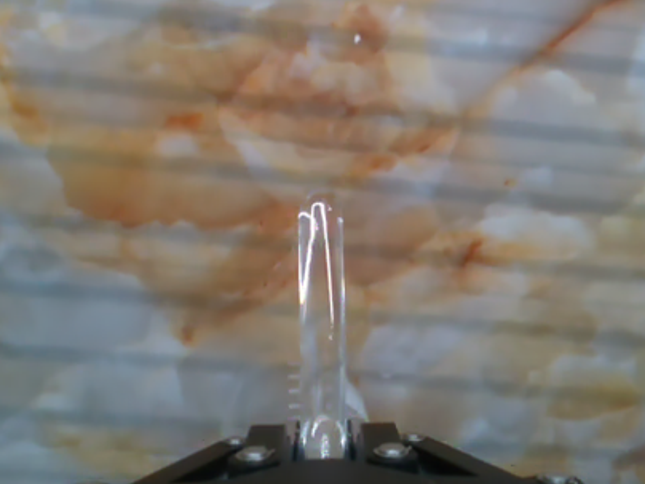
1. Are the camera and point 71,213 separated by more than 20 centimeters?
yes
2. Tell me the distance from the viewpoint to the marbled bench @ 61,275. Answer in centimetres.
41.9
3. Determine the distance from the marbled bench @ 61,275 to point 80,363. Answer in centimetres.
5.5
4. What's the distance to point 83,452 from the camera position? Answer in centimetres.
44.7
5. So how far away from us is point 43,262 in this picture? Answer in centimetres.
41.6
